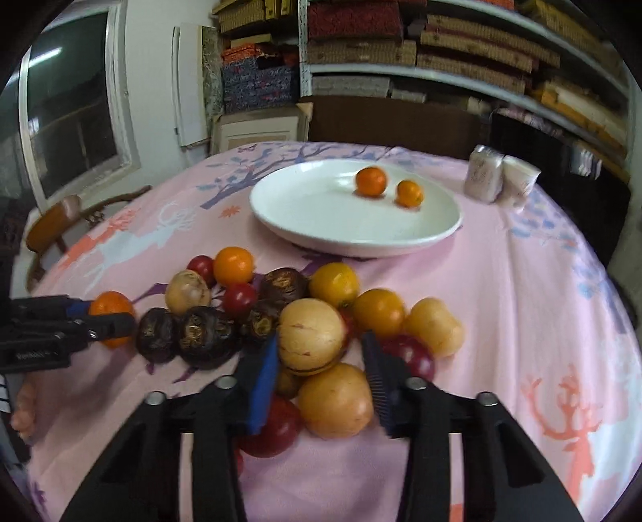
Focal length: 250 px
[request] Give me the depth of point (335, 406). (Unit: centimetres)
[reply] 11.0
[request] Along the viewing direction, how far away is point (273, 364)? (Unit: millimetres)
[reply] 100
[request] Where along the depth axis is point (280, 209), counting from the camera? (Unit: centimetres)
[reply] 30.0
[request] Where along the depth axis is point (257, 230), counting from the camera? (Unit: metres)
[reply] 0.281
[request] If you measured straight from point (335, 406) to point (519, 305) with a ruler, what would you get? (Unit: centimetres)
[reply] 19.7
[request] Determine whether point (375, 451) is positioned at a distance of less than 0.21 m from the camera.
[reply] Yes.
